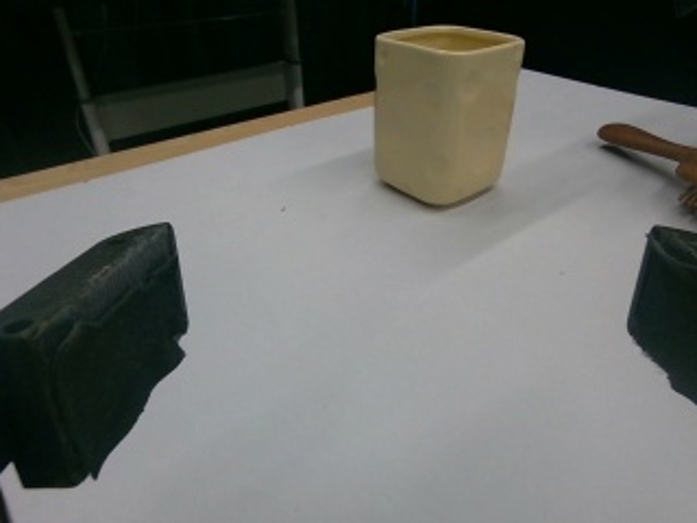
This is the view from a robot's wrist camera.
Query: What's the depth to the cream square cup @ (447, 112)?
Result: 11.8 inches.
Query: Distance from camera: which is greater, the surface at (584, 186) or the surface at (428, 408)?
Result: The surface at (584, 186).
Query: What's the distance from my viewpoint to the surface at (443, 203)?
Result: 13.3 inches.
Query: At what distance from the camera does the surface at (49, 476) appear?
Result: 2.5 inches.
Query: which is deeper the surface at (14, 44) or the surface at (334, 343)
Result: The surface at (14, 44).
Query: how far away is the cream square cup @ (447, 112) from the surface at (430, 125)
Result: 0.6 inches.
